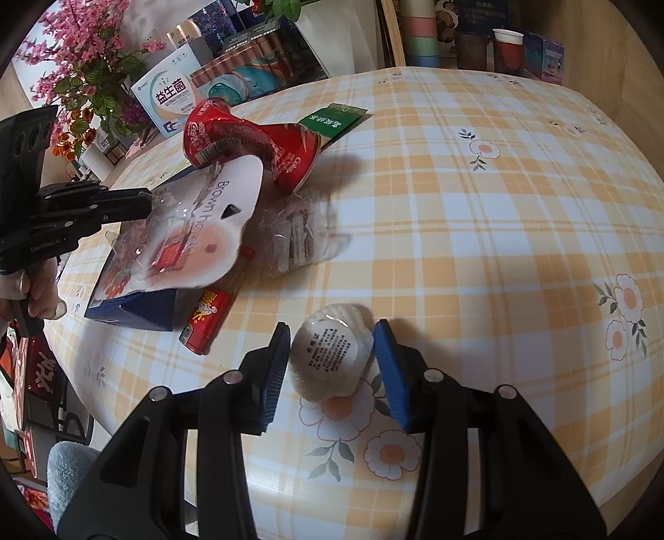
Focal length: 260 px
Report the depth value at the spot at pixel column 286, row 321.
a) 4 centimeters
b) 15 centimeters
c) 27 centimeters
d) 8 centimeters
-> b
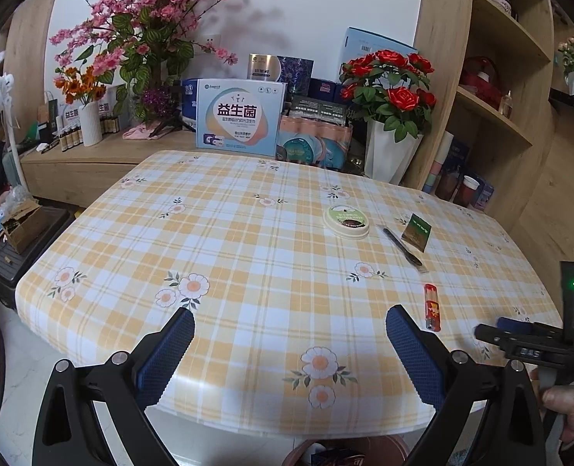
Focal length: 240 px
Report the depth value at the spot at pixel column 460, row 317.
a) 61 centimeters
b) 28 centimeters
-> b
